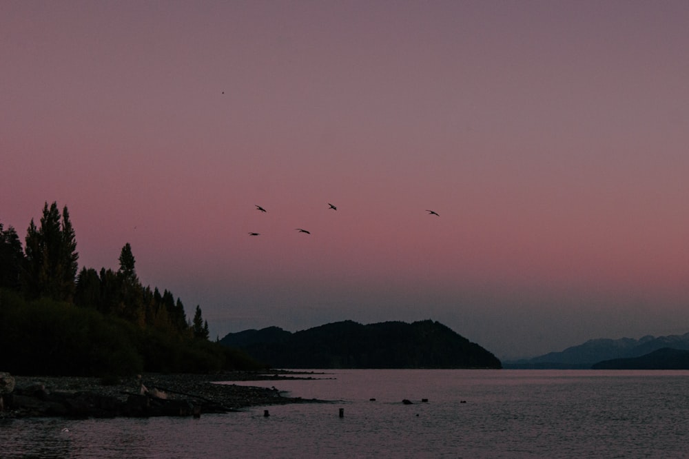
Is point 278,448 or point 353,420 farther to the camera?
point 353,420

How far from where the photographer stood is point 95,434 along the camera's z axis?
5059 cm

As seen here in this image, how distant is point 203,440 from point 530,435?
29241mm

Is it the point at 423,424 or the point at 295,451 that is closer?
the point at 295,451

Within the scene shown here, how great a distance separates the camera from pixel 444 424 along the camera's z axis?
232 feet

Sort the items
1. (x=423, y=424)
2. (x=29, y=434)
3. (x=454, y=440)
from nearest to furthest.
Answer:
1. (x=29, y=434)
2. (x=454, y=440)
3. (x=423, y=424)

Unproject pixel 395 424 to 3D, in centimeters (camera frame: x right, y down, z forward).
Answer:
(495, 1883, 6875)

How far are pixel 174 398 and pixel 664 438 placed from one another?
1801 inches

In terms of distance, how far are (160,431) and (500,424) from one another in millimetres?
34817

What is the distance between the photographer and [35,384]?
208 ft

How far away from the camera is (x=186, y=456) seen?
43906mm

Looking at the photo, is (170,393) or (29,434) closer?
(29,434)

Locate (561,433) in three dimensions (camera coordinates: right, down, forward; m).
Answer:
(19.79, 18.60, 64.94)

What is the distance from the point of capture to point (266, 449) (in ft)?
159

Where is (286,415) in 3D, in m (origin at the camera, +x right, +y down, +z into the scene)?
(-5.79, 18.54, 70.94)

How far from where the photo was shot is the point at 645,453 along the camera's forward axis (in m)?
53.1

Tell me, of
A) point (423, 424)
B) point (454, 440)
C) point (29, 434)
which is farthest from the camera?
point (423, 424)

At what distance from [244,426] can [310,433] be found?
583 cm

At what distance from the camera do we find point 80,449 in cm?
4409

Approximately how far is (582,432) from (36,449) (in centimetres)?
4758

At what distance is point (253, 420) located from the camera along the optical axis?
212ft

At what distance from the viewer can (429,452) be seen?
50312 millimetres

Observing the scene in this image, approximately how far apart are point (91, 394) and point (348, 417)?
85.2 ft
